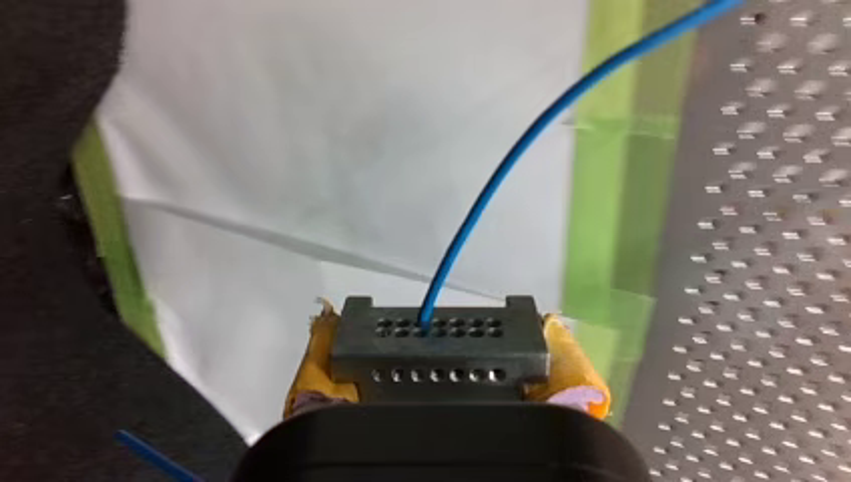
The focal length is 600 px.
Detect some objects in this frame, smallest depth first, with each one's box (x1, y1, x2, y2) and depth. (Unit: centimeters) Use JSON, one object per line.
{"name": "green tape", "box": [564, 0, 698, 424], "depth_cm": 31.3}
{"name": "perforated metal plate", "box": [624, 0, 851, 482], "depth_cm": 34.6}
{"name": "green tape", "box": [72, 125, 165, 355], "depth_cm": 50.6}
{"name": "black fabric", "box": [0, 0, 245, 482], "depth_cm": 53.9}

